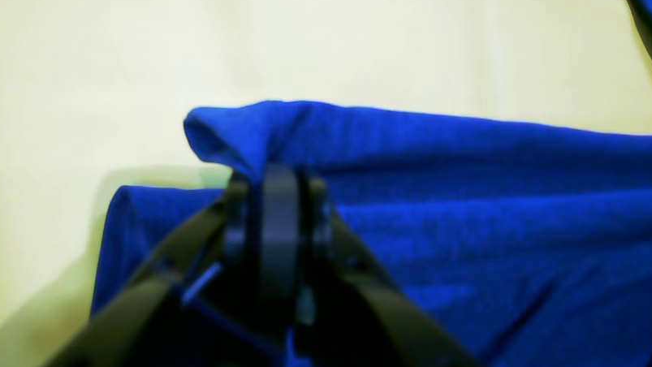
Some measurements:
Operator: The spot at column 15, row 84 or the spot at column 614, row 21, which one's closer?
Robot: The spot at column 15, row 84 is nearer.
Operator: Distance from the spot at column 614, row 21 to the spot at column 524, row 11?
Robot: Estimated: 9.8 cm.
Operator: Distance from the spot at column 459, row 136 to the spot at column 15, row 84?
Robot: Estimated: 17.6 cm.
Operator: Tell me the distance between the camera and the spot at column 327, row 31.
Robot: The spot at column 327, row 31 sits about 19.8 cm away.
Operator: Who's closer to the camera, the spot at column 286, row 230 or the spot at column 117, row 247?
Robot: the spot at column 286, row 230
